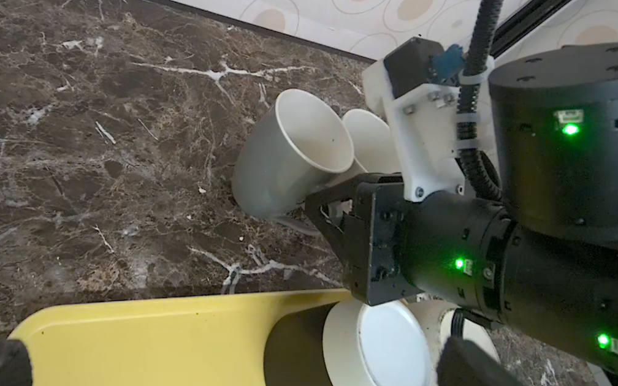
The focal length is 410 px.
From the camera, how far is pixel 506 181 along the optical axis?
0.197 metres

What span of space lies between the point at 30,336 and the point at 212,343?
133 millimetres

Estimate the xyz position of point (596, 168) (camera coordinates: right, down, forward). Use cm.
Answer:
(10.3, -1.0, 17.2)

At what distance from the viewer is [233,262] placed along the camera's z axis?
381mm

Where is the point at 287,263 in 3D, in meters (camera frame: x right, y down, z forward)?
(-0.025, 0.063, 0.420)

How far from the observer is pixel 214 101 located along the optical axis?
0.450 meters

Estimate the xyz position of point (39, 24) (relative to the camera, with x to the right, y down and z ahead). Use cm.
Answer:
(-26.5, -15.3, 35.0)

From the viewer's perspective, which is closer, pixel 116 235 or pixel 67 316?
pixel 67 316

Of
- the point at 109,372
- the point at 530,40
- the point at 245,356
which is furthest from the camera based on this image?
the point at 530,40

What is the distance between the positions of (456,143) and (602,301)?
0.099 meters

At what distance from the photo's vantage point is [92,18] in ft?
1.284

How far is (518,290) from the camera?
0.702 ft

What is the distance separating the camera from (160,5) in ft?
1.521

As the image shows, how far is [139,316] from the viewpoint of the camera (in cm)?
30.5

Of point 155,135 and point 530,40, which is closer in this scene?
point 155,135

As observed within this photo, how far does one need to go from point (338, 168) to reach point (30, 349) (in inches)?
9.86

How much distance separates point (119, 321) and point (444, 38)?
710 millimetres

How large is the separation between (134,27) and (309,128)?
23.3 centimetres

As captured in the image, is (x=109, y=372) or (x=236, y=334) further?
(x=236, y=334)

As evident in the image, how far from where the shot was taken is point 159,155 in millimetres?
377

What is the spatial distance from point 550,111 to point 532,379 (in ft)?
1.613

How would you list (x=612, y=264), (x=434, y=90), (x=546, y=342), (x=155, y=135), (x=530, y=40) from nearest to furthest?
(x=612, y=264)
(x=546, y=342)
(x=434, y=90)
(x=155, y=135)
(x=530, y=40)

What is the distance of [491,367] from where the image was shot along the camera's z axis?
94 mm
